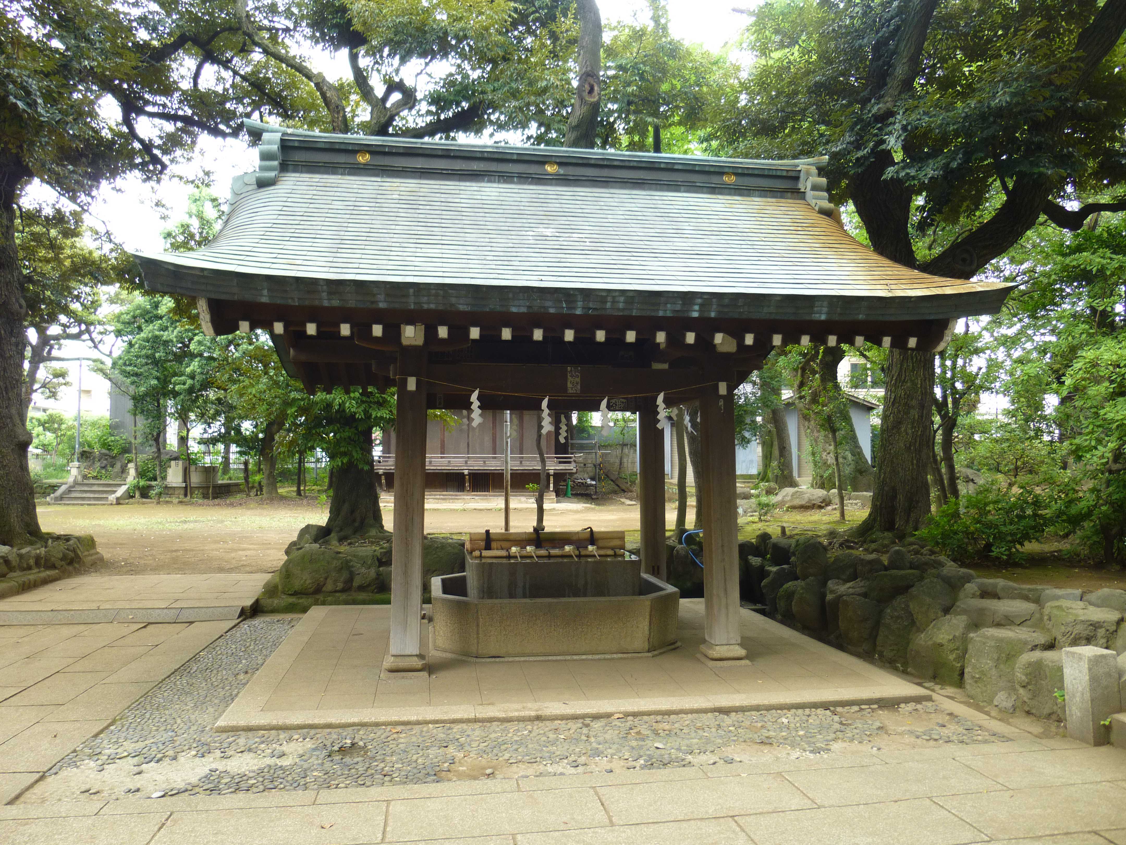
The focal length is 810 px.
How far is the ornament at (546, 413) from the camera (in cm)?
613.1
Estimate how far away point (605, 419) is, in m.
5.704
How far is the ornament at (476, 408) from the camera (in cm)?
559.0
